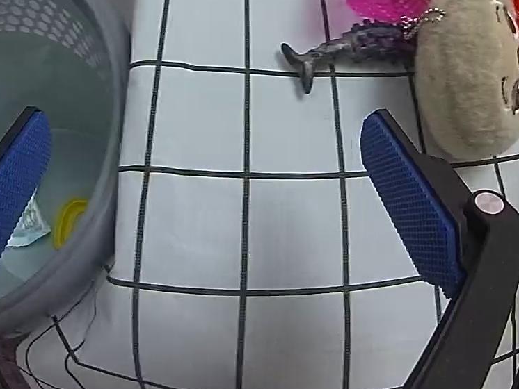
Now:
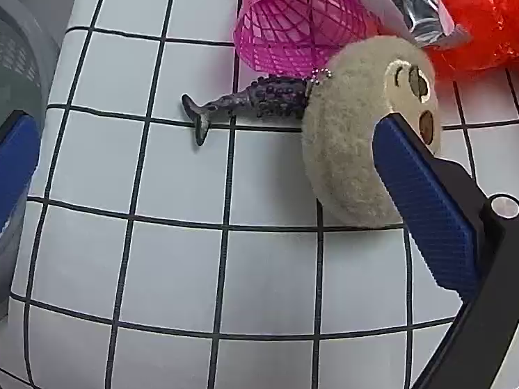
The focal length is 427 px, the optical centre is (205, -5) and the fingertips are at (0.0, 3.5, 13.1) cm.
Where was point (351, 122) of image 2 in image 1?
[473, 53]
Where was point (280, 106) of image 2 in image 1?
[378, 51]
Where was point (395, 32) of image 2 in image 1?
out of view
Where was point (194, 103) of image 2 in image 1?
[295, 52]
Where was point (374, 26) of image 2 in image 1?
out of view
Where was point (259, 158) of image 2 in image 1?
[363, 103]
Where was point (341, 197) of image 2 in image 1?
[464, 128]
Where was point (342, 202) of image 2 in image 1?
[464, 133]
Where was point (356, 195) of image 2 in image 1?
[480, 123]
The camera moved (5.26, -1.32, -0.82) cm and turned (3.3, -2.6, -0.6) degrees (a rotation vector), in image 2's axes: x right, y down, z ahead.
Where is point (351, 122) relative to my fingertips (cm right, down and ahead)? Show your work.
Same point in image 1: (473, 53)
Lens distortion: too large to triangulate
Depth: about 13.3 cm
Right of the camera: about 4.9 cm
Down from the camera: about 4.3 cm
From the fingertips = (right, down, depth) - fingertips = (4.9, 4.3, 13.3) - (0.0, 3.5, 13.1) = (4.9, 0.8, 0.2) cm
Would the fingertips close on that exact spot? maybe
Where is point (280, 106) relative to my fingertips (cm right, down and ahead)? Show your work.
Same point in image 1: (378, 51)
Lens distortion: too large to triangulate
Depth: about 18.2 cm
Right of the camera: about 3.3 cm
Down from the camera: about 4.9 cm
From the fingertips = (right, down, depth) - fingertips = (3.3, 4.9, 18.2) - (0.0, 3.5, 13.1) = (3.3, 1.4, 5.1) cm
Would the fingertips close on that exact spot? no
